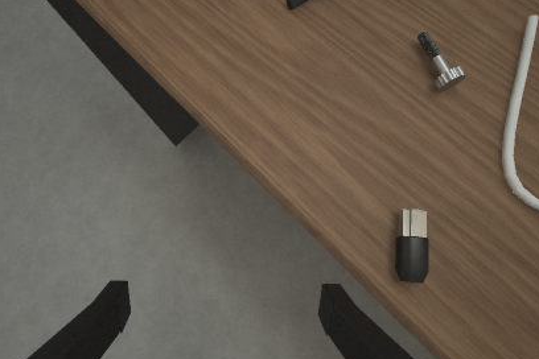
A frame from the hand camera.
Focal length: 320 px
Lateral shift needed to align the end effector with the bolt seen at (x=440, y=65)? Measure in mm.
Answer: right 125 mm
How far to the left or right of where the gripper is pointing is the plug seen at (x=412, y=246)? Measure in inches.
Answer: right 3.8 in
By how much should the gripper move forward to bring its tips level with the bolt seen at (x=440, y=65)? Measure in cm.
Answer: approximately 7.1 cm
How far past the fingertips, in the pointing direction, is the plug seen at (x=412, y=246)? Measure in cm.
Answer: approximately 1.6 cm
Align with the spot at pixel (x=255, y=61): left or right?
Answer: right
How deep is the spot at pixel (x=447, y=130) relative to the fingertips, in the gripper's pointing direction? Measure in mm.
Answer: approximately 60 mm
